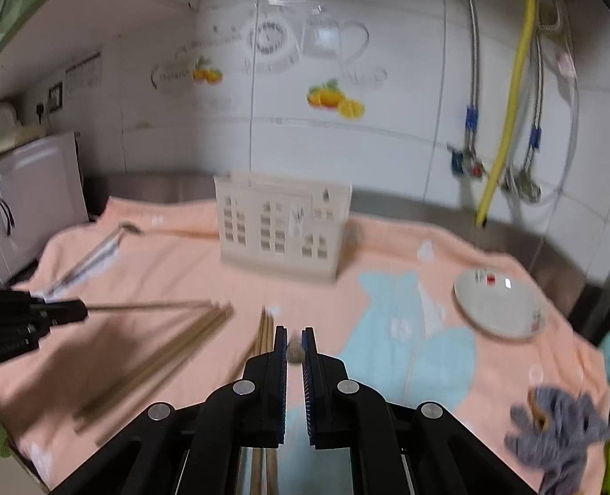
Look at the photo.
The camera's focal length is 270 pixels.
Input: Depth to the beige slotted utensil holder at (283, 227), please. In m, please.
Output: 0.374 meters
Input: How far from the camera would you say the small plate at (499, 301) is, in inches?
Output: 14.9 inches
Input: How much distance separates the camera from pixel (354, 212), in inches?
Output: 18.9 inches
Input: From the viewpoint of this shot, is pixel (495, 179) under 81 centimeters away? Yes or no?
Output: yes
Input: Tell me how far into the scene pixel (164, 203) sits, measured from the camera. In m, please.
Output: 0.529 meters
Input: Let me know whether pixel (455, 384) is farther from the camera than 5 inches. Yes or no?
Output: yes
